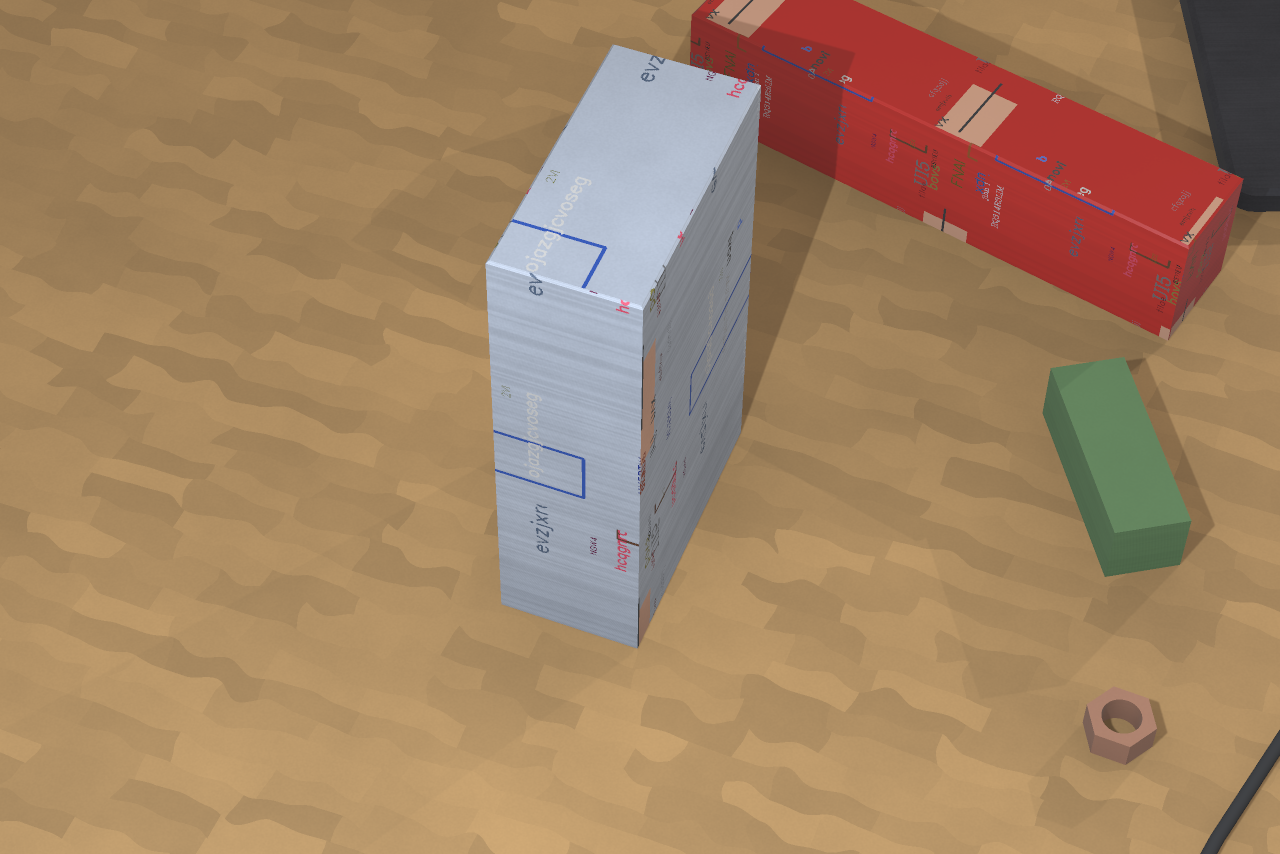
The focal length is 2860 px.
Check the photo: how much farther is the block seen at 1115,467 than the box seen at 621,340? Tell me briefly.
Looks like 12.9 cm.

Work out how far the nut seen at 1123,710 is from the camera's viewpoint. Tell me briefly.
87.6 cm or so.

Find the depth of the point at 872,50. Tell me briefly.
I'd estimate 99.9 cm.

